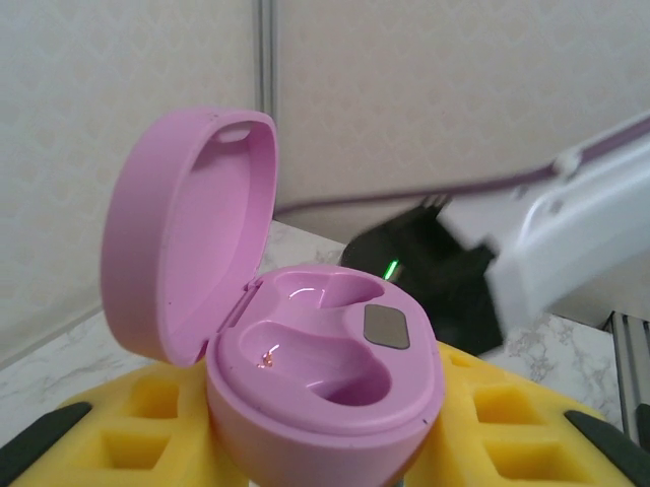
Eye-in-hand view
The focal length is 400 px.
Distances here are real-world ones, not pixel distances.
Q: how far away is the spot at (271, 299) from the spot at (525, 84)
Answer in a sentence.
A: The distance separating the spot at (525, 84) and the spot at (271, 299) is roughly 67.0cm.
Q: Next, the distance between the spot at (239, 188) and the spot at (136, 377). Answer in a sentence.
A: From the spot at (239, 188) to the spot at (136, 377) it is 4.4cm.
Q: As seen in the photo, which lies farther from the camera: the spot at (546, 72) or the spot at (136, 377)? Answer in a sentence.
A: Given the spot at (546, 72) and the spot at (136, 377), the farther one from the lens is the spot at (546, 72).
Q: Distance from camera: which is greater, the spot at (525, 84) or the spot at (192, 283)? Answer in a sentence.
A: Of the spot at (525, 84) and the spot at (192, 283), the camera is farther from the spot at (525, 84).
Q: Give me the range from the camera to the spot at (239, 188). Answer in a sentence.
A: The camera sees the spot at (239, 188) at a depth of 9.0cm.
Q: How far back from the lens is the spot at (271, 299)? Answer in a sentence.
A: From where the picture was taken, the spot at (271, 299) is about 8.0cm away.
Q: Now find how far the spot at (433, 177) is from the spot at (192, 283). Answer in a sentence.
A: In the real scene, the spot at (192, 283) and the spot at (433, 177) are separated by 71.7cm, point to point.
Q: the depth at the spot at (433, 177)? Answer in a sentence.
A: The spot at (433, 177) lies at roughly 74.1cm from the camera.
